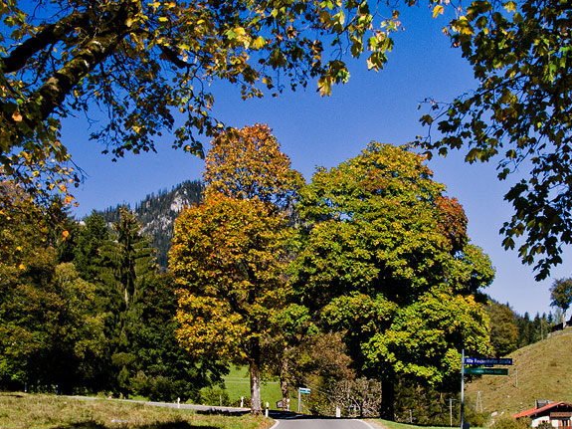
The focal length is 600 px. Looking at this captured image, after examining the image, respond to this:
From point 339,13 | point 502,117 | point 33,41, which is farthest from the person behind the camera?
point 502,117

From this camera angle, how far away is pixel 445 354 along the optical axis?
84.5 ft

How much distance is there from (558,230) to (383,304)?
56.4 feet

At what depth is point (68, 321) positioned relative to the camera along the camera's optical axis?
4591cm

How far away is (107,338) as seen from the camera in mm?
48472

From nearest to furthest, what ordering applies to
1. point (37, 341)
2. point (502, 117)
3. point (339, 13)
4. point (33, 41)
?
1. point (339, 13)
2. point (33, 41)
3. point (502, 117)
4. point (37, 341)

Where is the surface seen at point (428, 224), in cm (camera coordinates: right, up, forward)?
(662, -49, 2795)

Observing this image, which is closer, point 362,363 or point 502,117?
point 502,117

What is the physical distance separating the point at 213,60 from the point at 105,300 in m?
44.4

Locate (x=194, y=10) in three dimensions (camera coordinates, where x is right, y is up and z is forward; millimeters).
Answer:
(-1355, 3006, 9192)

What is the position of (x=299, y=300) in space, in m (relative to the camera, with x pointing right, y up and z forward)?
(0.67, -4.12, 28.58)

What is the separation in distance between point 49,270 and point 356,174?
1083 inches

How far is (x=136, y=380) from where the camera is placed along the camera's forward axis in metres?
47.6

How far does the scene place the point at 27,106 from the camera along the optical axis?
6.02m

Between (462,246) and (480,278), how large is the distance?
485 centimetres

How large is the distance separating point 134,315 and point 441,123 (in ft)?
145

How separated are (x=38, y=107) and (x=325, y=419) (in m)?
26.9

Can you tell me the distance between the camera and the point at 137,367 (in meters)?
48.4

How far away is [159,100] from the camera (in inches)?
409

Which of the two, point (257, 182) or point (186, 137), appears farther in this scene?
point (257, 182)

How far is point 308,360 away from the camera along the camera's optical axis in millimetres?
33236

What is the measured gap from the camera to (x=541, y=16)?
8777 millimetres

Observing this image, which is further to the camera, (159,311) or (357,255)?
(159,311)
